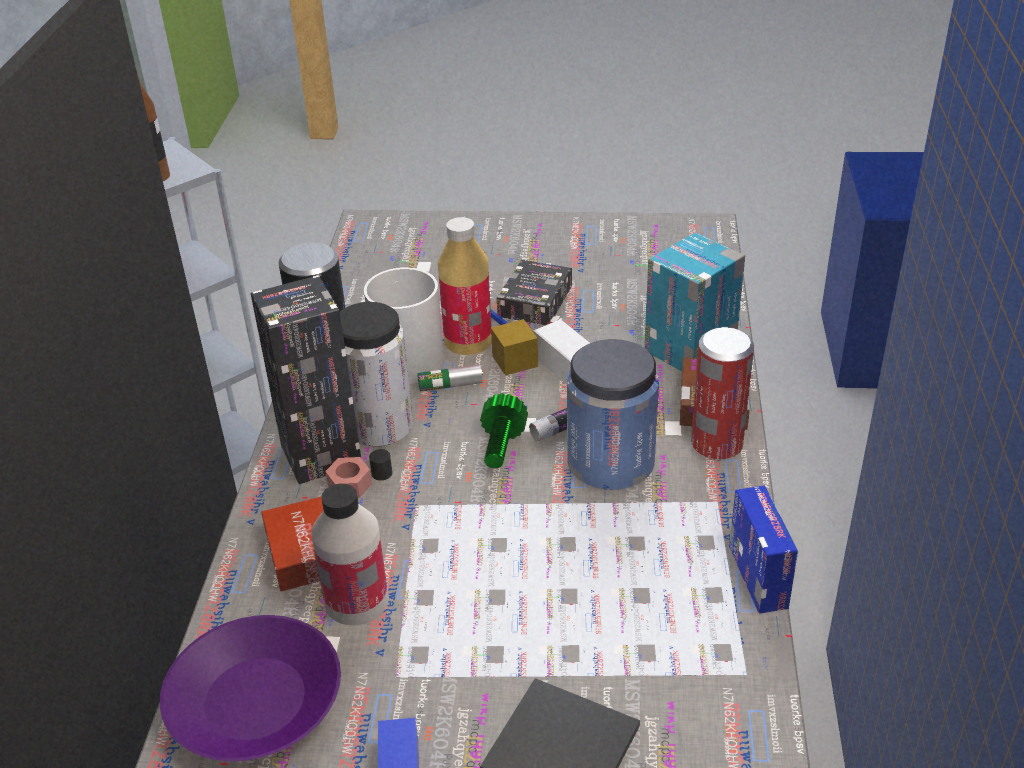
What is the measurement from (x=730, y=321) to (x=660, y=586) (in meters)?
0.370

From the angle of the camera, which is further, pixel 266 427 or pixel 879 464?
pixel 879 464

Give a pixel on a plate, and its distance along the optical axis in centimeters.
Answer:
(250, 688), 101.2 centimeters

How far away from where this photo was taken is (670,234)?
1.573 meters

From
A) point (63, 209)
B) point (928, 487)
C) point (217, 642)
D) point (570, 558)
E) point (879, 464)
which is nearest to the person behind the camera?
point (217, 642)

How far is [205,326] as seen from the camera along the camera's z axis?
3017 mm

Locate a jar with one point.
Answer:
(377, 372)

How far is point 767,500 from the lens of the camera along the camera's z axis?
1068 mm

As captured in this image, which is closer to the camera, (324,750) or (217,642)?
(324,750)

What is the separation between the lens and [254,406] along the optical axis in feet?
9.045

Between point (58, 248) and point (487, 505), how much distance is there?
1.917 feet

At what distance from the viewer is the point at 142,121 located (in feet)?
5.203

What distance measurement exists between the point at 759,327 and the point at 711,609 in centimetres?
194.5

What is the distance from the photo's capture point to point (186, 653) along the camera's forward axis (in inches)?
40.21

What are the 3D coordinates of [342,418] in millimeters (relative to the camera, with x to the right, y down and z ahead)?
(-168, 34, 1190)

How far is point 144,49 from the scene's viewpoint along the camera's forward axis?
329.4 centimetres

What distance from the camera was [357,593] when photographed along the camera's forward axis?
41.09 inches

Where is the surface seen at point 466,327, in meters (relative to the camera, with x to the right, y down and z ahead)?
(-0.051, -0.064, 1.356)

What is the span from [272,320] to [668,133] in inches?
112.26
